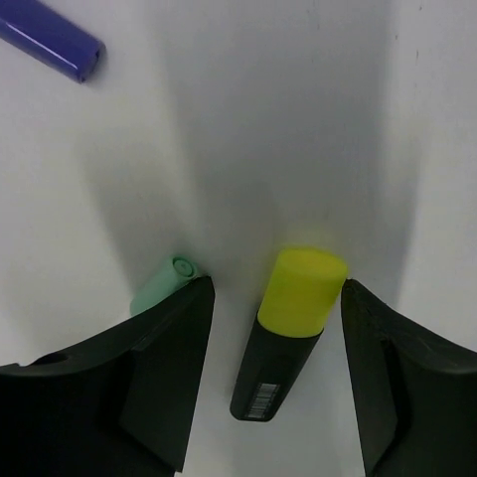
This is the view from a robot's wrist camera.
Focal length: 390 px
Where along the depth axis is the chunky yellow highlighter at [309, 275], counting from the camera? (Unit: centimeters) Approximately 13.7 centimeters
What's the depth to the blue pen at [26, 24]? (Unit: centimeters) Approximately 8.9 centimeters
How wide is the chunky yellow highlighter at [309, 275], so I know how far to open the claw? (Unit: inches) Approximately 1.0 inches
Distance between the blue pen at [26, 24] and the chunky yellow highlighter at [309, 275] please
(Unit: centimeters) Approximately 10.4 centimeters
